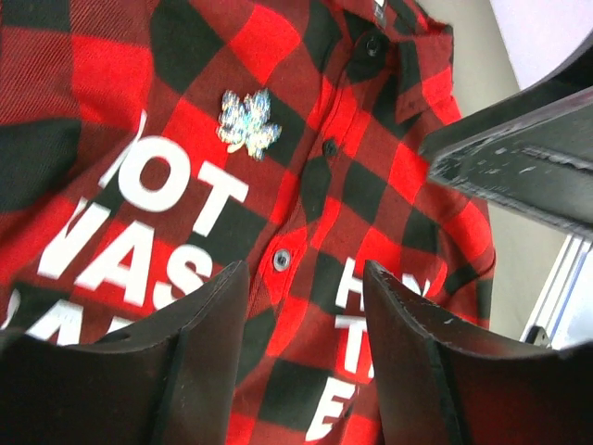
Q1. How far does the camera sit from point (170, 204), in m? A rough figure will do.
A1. 0.19

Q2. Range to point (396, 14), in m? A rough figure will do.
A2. 0.28

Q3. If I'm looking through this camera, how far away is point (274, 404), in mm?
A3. 208

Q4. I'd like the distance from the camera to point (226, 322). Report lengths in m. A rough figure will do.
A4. 0.11

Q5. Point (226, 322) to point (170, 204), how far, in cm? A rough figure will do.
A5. 11

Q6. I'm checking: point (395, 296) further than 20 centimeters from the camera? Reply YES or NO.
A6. NO

